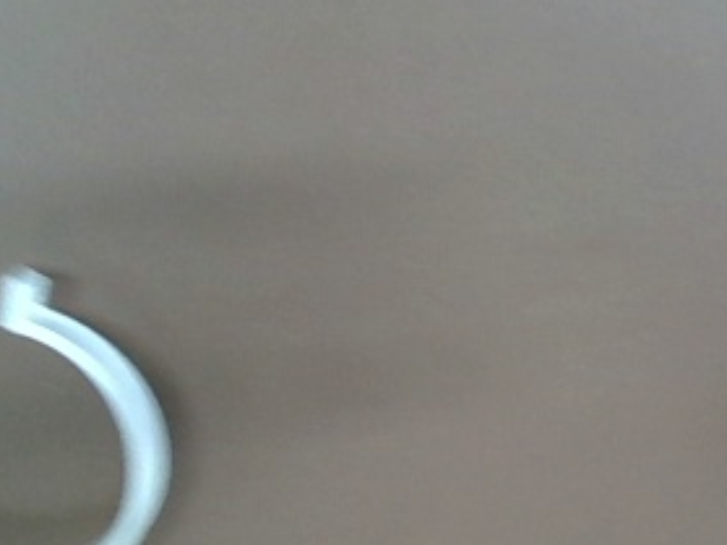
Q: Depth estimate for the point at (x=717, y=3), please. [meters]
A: Roughly 0.457 m.
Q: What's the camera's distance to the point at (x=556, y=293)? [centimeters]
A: Roughly 49.9 cm from the viewpoint.
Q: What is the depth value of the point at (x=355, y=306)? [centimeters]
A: About 51.1 cm.
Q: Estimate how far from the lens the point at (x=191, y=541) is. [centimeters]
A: Close to 55.1 cm.
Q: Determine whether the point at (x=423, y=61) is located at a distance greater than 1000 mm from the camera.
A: No.
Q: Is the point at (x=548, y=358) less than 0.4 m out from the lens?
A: No.
